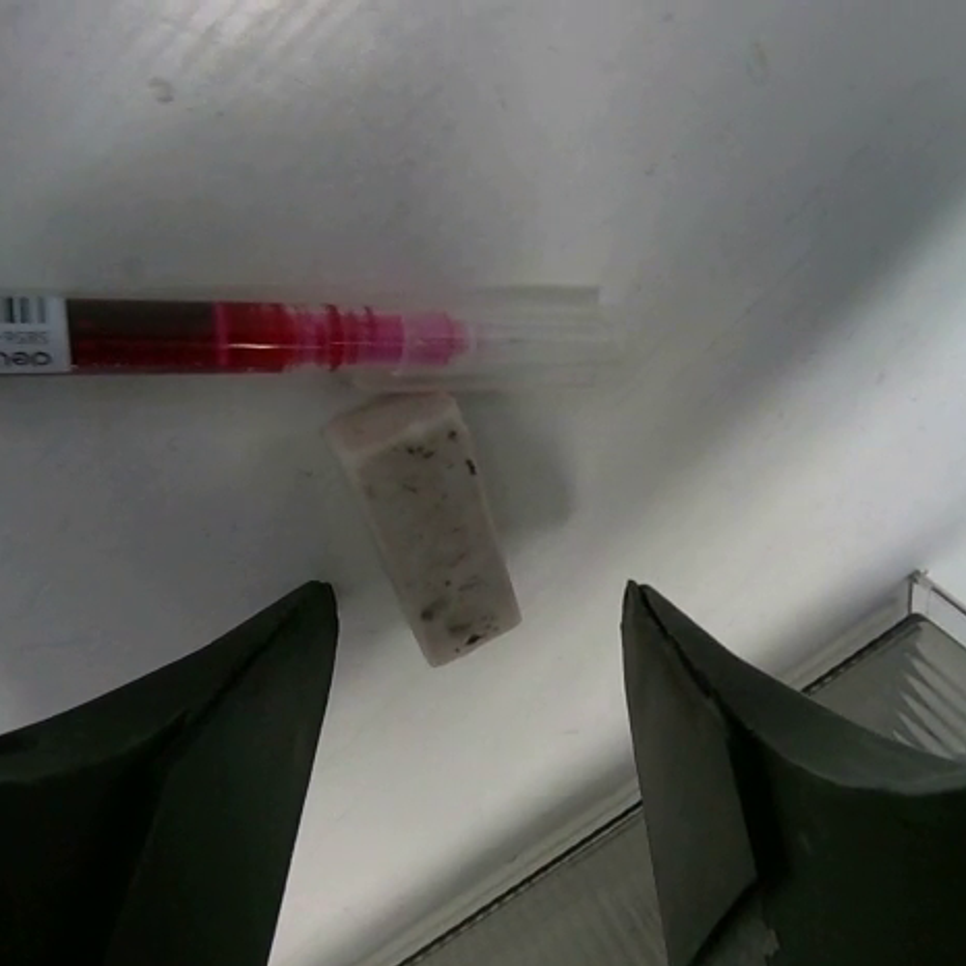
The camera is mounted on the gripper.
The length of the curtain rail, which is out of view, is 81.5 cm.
Input: Which way is the speckled eraser at (430, 529) from the fingertips, left or right, and how far? Reply in plain English.
Output: 0.7 centimetres to the left, more or less.
Input: How distant is the red pen at (239, 332) from the gripper fingertips? Reply in plain English.
Output: approx 6.5 centimetres
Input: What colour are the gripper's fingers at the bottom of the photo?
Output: The gripper's fingers are black.
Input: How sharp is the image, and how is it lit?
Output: Slightly blurry, with dim, uneven light
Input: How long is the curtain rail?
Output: 81.5 cm
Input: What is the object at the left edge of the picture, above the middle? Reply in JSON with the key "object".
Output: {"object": "pen"}
